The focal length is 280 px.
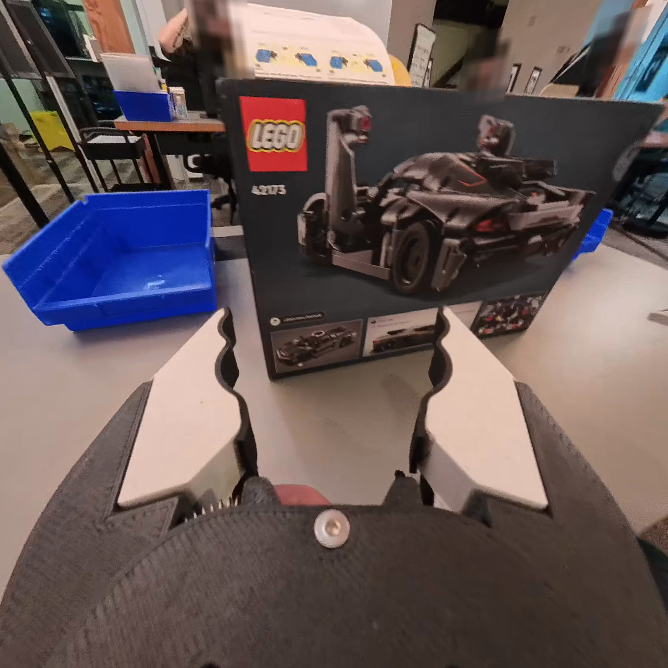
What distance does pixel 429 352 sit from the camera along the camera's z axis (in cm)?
37.7

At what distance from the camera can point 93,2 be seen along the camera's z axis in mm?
1671

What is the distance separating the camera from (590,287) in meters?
0.527

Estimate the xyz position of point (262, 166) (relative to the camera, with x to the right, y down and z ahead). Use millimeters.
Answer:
(-49, -115, 192)

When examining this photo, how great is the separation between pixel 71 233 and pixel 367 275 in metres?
0.476

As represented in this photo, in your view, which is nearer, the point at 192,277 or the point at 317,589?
the point at 317,589

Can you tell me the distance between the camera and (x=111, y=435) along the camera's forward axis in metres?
0.070

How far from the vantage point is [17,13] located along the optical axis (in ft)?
4.516

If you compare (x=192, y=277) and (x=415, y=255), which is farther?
(x=192, y=277)

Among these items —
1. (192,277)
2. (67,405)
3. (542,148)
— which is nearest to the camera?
(542,148)

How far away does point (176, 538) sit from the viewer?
0.157 ft

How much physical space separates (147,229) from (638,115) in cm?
71.2

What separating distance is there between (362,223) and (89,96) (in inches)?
189.64

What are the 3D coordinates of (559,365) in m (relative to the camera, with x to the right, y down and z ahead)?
(0.298, 0.041, 0.369)

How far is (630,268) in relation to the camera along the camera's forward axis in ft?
1.950

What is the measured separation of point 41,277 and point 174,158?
3.837 meters

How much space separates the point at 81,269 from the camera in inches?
16.98

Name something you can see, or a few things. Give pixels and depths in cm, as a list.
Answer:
- blue bin (115,260): 52.6 cm
- dark lego set box (415,224): 25.3 cm
- grey table (90,379): 32.0 cm
